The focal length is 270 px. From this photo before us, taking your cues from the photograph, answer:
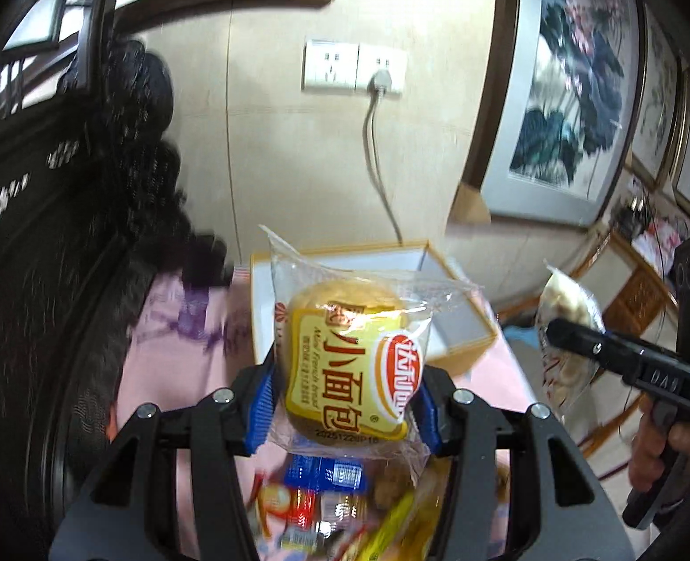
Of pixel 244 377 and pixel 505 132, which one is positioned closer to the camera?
pixel 244 377

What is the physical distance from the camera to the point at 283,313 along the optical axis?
0.295ft

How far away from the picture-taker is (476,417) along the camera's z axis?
0.07 meters

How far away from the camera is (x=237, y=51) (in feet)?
0.96

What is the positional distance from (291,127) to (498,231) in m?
0.58

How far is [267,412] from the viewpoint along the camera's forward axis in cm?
8.3

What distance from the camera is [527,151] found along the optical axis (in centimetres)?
46.0

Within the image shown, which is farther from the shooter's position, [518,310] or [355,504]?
[518,310]

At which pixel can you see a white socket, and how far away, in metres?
(353, 66), 0.346 metres

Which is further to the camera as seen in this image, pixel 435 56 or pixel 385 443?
pixel 435 56

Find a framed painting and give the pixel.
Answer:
[568,99]

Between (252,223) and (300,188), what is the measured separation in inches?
4.88

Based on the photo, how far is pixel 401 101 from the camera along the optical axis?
40.3 centimetres

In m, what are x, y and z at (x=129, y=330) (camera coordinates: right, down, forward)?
(-0.349, 0.084, 0.333)

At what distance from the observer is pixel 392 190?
0.53m

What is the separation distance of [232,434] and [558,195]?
2.774 ft

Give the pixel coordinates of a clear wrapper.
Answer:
(349, 361)

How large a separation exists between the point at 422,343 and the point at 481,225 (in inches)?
25.62

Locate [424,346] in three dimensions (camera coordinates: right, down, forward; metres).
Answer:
(0.027, 0.022, 0.087)

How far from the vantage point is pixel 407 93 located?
0.39m
